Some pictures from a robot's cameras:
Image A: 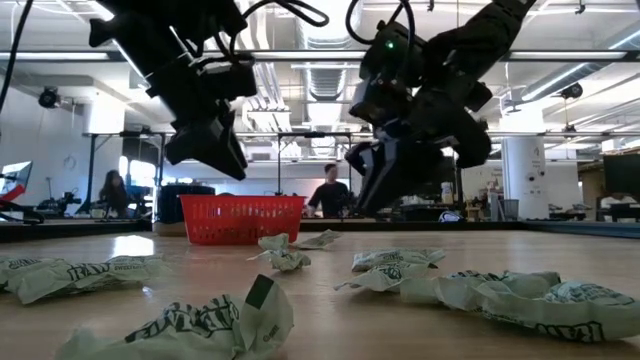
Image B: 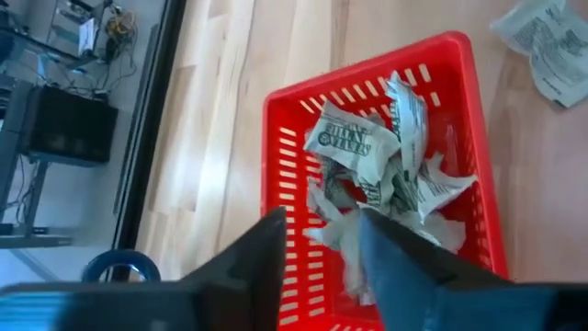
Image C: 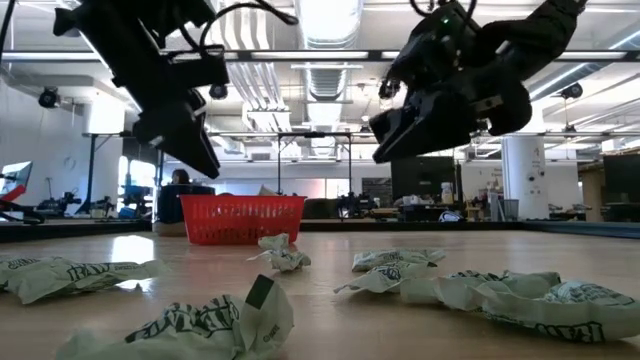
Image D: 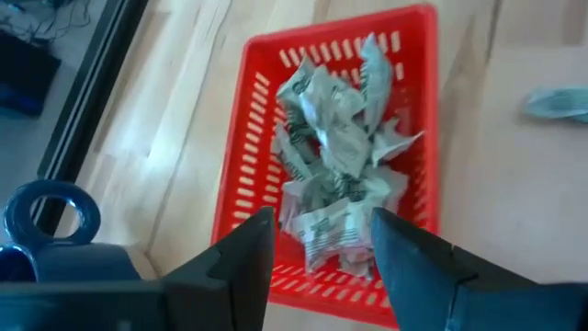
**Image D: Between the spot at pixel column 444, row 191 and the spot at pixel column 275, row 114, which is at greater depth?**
The spot at pixel column 275, row 114

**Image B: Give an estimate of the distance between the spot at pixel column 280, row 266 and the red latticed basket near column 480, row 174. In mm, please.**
About 84 millimetres

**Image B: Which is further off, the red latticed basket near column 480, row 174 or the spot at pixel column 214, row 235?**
The spot at pixel column 214, row 235

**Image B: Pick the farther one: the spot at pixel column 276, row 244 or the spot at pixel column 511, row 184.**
The spot at pixel column 511, row 184

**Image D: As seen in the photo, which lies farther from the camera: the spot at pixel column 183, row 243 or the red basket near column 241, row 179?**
The spot at pixel column 183, row 243

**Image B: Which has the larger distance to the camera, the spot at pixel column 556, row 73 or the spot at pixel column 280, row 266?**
The spot at pixel column 556, row 73

